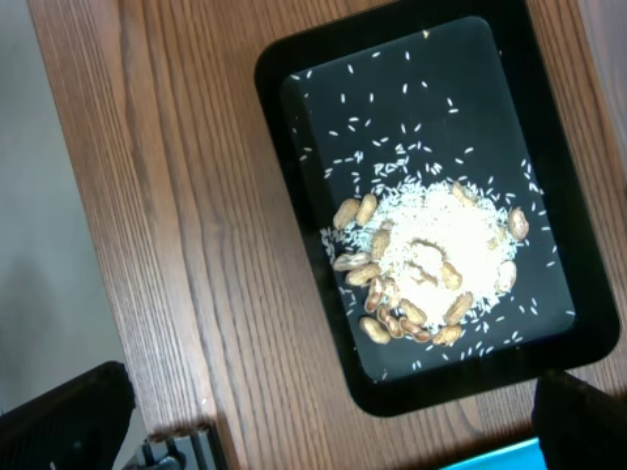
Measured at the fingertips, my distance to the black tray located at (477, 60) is 297mm.
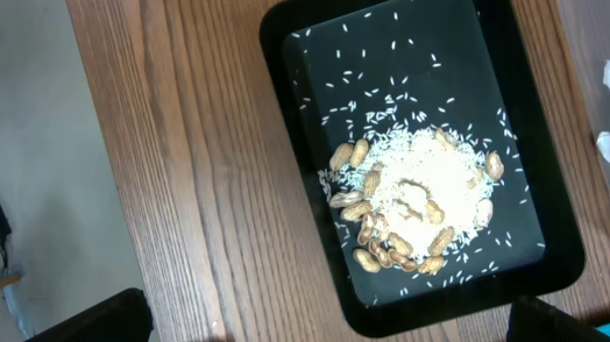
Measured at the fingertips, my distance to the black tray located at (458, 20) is 297mm.
